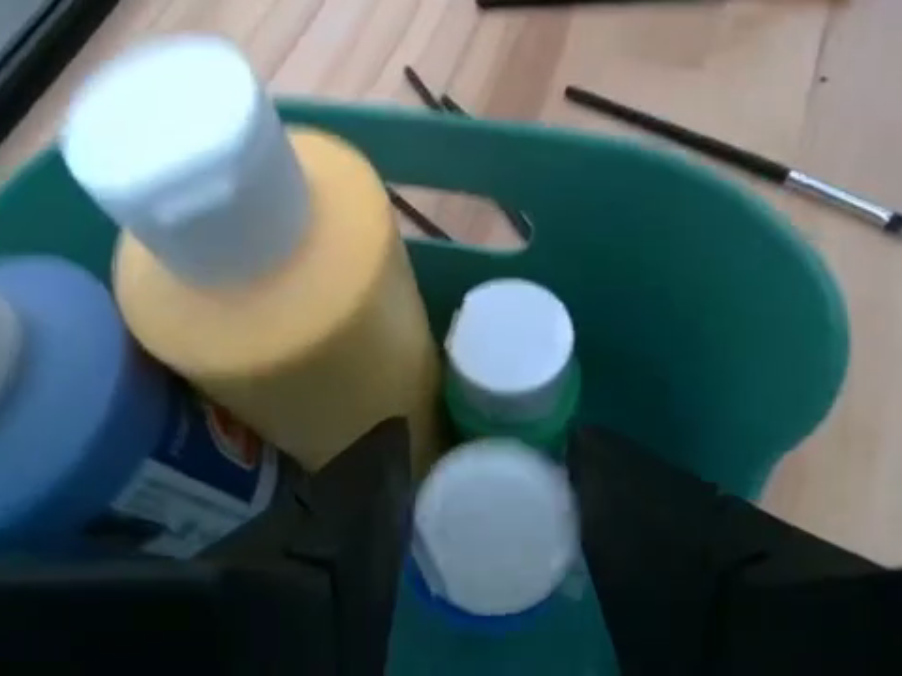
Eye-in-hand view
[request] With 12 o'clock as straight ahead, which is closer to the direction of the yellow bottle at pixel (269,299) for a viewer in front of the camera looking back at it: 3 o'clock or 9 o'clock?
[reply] 3 o'clock
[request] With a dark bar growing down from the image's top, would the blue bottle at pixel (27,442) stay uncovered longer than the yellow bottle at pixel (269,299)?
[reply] yes
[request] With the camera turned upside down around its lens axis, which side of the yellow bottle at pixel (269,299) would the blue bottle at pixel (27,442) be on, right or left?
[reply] right
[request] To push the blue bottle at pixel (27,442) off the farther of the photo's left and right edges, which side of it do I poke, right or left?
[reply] left
